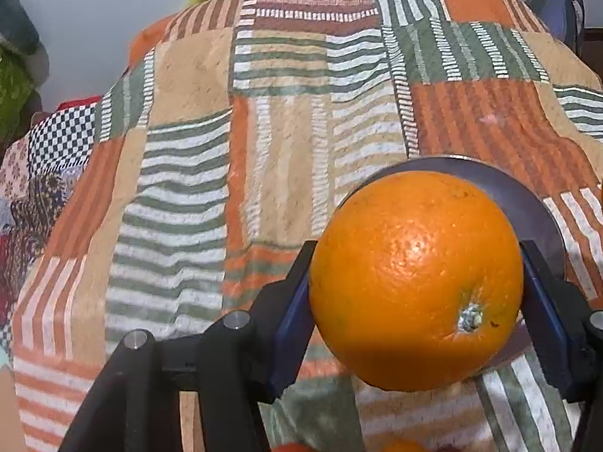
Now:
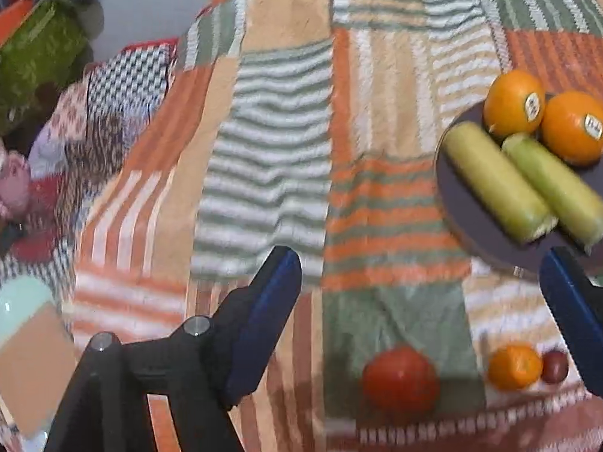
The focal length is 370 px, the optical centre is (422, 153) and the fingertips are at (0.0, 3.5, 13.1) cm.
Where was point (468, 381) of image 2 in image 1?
out of view
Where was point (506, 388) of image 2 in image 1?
out of view
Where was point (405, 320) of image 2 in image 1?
[295, 414]
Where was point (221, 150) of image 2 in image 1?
[126, 235]
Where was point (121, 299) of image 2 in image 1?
[51, 381]
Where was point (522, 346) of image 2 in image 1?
[412, 444]
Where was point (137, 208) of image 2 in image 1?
[55, 297]
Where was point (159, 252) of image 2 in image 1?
[77, 339]
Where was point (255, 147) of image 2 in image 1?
[158, 231]
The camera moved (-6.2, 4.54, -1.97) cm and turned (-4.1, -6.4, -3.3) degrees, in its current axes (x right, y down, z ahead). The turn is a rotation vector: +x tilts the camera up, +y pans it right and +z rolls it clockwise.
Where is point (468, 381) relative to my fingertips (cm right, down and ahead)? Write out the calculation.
Same point in image 1: out of view, so can't triangulate
Depth ≈ 20.8 cm
Right of the camera ≈ 3.1 cm
Down from the camera ≈ 15.0 cm
Offset = (right, down, depth) − fingertips = (3.1, 15.0, 20.8) − (0.0, 3.5, 13.1) = (3.1, 11.5, 7.7) cm
Between the fingers? no
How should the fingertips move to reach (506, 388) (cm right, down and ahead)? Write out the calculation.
Same point in image 1: out of view, so can't triangulate
Depth ≈ 19.3 cm
Right of the camera ≈ 5.3 cm
Down from the camera ≈ 14.7 cm
Offset = (right, down, depth) − fingertips = (5.3, 14.7, 19.3) − (0.0, 3.5, 13.1) = (5.3, 11.2, 6.2) cm
Between the fingers? no
